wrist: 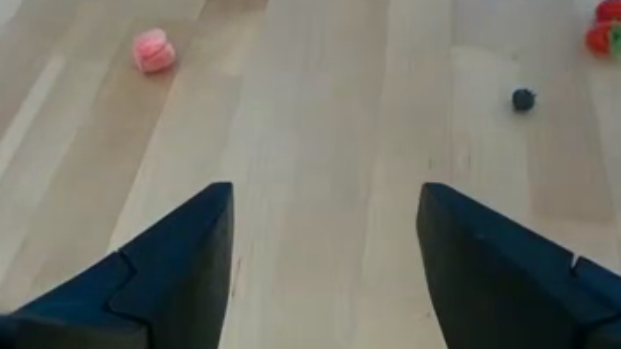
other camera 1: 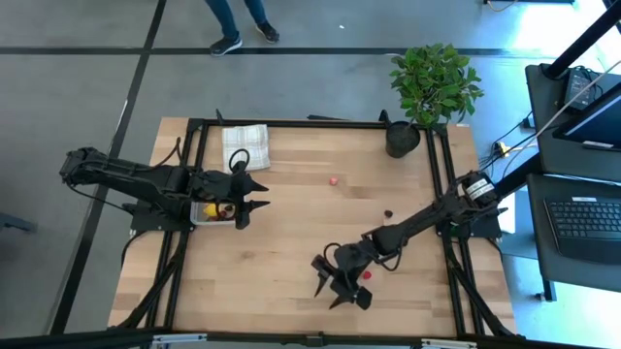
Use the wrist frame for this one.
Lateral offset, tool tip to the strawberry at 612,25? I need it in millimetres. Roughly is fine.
right 226

